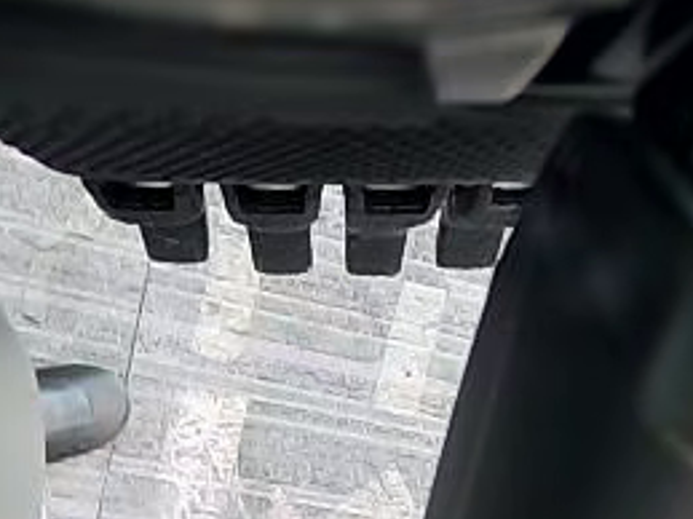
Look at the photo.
<question>What's the distance from my viewpoint to pixel (255, 370) in inches? Tell me briefly.</question>
<answer>Roughly 23.3 in.</answer>
<question>What's the distance from my viewpoint to pixel (108, 271) in inches? Tell me briefly.</question>
<answer>About 21.4 in from the camera.</answer>
<question>What's the camera's distance to pixel (646, 212) in inches? Tell me briefly.</question>
<answer>Its depth is about 1.9 in.</answer>
<question>quick q: pixel (488, 89) farther from cam than pixel (188, 472)? Reply YES or NO.</question>
<answer>NO</answer>
<question>Compute the depth of pixel (244, 488) in camera coordinates. I need it in inches. Tell me briefly.</question>
<answer>Around 22.9 in.</answer>
<question>Please report the distance between the lens and pixel (188, 314). I need it in inches. Tell me briefly.</question>
<answer>Its depth is about 22.9 in.</answer>
<question>Compute the norm of the vector from pixel (646, 212) to pixel (488, 89). I need it in inches. Tell me briefly.</question>
<answer>0.5 in or so.</answer>
